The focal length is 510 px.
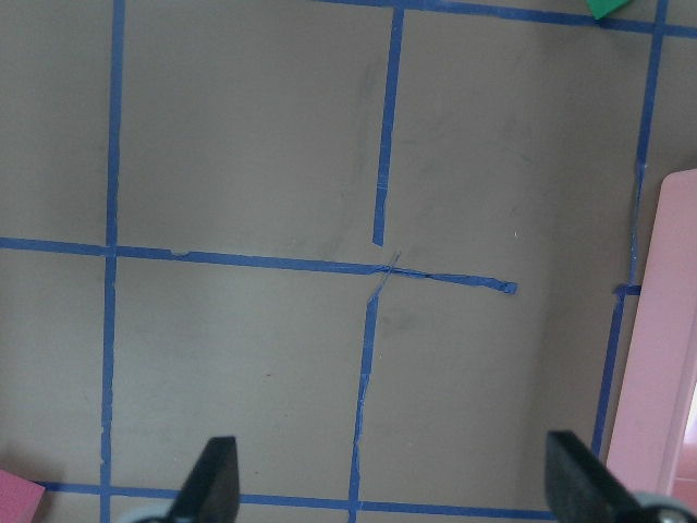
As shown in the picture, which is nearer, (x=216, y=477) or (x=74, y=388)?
(x=216, y=477)

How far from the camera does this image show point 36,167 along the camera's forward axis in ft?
1.472

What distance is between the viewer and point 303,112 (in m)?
0.449

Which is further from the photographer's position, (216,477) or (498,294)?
(498,294)

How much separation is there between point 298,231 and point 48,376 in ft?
0.902

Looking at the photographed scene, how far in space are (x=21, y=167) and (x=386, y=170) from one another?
1.068ft

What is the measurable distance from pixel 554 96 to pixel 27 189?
48.0cm

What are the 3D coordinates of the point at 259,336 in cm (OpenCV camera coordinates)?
(-8.5, 6.9, 47.8)

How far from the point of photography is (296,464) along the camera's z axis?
1.635 ft

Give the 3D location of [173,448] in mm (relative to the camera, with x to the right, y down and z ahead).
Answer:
(-171, 180, 491)

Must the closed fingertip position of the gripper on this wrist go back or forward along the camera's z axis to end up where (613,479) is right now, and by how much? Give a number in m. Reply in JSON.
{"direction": "back", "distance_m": 0.043}

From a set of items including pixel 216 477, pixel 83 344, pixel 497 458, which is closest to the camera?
pixel 216 477

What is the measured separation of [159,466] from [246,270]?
0.702 feet

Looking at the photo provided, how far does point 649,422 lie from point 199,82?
1.616 ft

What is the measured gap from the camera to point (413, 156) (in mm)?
457

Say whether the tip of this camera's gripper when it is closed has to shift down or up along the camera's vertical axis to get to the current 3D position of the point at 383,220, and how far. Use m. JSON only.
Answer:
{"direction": "up", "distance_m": 0.097}

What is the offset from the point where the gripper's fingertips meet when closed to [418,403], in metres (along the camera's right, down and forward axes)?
(0.055, 0.079, 0.333)

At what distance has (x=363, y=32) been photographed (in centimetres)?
44.1

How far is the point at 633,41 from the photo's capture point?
449 mm

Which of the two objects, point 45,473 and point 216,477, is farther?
point 45,473

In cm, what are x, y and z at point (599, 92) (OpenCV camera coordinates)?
(22.5, -15.4, 45.4)

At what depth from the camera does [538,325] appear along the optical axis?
19.09 inches

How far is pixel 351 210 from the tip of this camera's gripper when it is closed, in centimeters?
32.1

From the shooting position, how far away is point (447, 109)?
17.81 inches

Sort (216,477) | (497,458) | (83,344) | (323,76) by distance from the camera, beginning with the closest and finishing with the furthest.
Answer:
(216,477) < (323,76) < (83,344) < (497,458)

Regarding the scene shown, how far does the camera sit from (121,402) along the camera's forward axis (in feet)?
1.585

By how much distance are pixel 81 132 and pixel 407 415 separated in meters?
0.398
